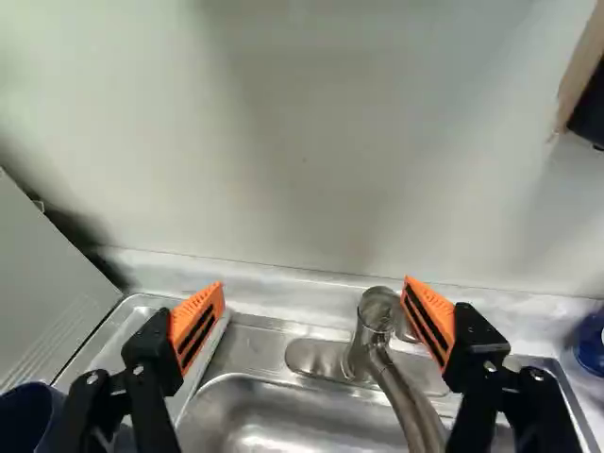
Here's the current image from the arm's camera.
between point (464,98) and point (504,170) which is further from camera
Tell me briefly.
Farther: point (504,170)
I'd like to know which is nearer the camera: point (275,36) or point (243,165). Answer in a sentence.
Point (275,36) is in front.
Find the depth of point (263,208). Tell me briefly.
Roughly 0.327 m.
What's the straight distance from point (554,67) over to point (243,165)? Answer in a sentence.
I'd say 0.311 m.
What's the as-the-crow-flies distance from point (441,343) to point (504,170)? Tell me briefly.
Straight line: 0.216 m.
How far is point (554,67) from where the picture was taken? Tell me briefly.
Roughly 0.174 m.
distance camera point (441,343)
Tell me briefly.
Close to 0.126 m.
